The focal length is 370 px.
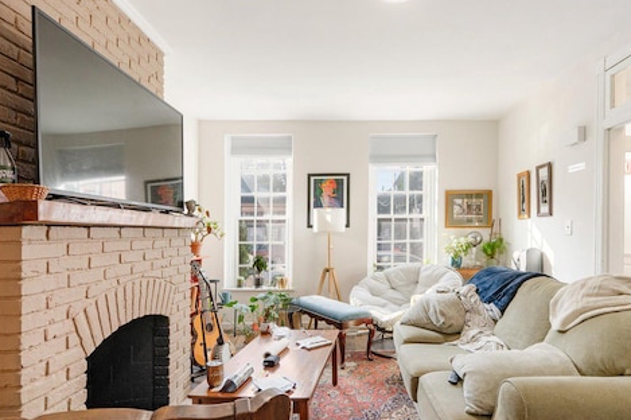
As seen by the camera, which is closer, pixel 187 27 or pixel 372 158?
pixel 187 27

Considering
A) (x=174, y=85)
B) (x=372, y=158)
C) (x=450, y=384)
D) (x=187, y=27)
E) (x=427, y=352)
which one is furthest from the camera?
(x=372, y=158)

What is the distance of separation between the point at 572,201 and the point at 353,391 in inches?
96.2

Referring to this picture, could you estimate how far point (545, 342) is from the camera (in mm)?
1783

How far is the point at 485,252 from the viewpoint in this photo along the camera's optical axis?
4228 mm

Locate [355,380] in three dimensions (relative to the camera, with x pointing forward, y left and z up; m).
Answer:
(2.90, -0.34, -1.38)

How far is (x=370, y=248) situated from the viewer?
475cm

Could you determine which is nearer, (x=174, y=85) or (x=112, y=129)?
(x=112, y=129)

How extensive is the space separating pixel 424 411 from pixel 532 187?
9.50 ft

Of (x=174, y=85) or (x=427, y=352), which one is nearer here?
(x=427, y=352)

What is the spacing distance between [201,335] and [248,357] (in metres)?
1.02

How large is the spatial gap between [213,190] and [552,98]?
390cm

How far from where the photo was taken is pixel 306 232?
15.5 feet

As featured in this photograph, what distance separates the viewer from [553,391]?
3.96 ft

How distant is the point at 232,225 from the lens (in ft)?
16.2

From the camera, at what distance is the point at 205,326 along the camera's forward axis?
10.9 ft

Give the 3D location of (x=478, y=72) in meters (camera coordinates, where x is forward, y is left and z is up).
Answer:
(3.26, -1.46, 1.21)

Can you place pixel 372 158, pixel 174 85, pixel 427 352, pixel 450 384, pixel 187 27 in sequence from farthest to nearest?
pixel 372 158
pixel 174 85
pixel 187 27
pixel 427 352
pixel 450 384

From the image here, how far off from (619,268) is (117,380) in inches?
143

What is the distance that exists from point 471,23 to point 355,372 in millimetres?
2802

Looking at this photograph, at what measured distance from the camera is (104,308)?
190 centimetres

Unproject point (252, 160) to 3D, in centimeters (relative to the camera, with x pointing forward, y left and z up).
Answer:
(501, 80, 63)

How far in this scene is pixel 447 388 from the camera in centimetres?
169
